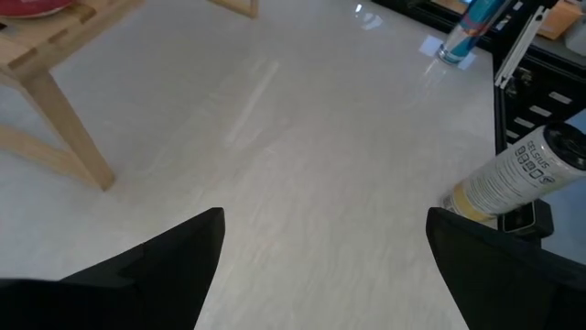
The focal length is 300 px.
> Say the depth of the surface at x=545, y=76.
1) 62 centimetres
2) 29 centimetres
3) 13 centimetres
1) 62 centimetres
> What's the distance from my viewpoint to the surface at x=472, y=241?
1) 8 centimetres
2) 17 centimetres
1) 8 centimetres
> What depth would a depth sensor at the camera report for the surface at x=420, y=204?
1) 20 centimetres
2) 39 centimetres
2) 39 centimetres
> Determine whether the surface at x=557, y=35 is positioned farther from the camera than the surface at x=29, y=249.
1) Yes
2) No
1) Yes
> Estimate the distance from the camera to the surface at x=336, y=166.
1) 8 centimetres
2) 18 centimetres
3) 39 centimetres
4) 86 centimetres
3) 39 centimetres
